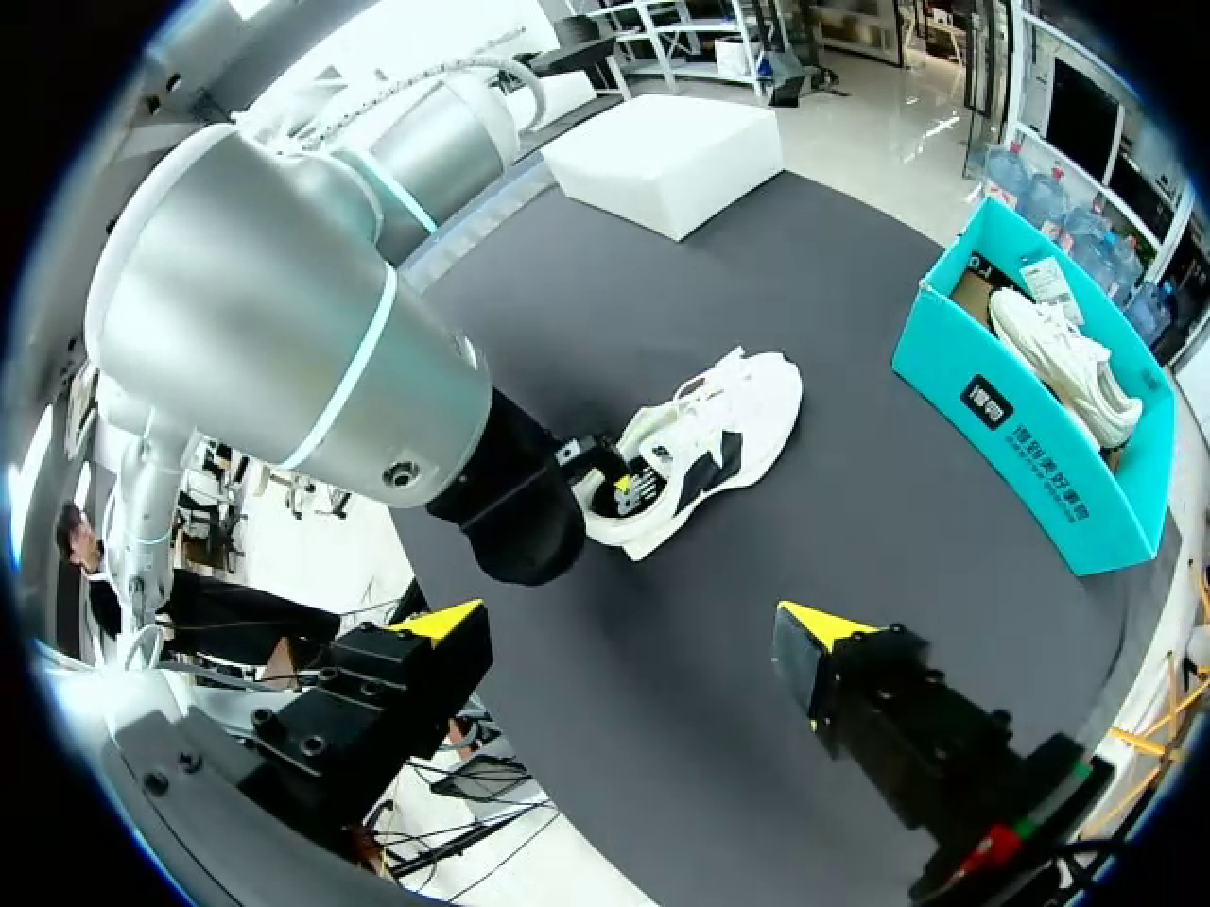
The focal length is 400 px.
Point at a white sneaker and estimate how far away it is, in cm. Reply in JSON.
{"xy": [708, 443], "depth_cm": 38.9}
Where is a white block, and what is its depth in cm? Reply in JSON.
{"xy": [662, 161], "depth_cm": 46.3}
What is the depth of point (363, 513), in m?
1.751
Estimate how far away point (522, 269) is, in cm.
69.4
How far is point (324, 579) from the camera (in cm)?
175.4
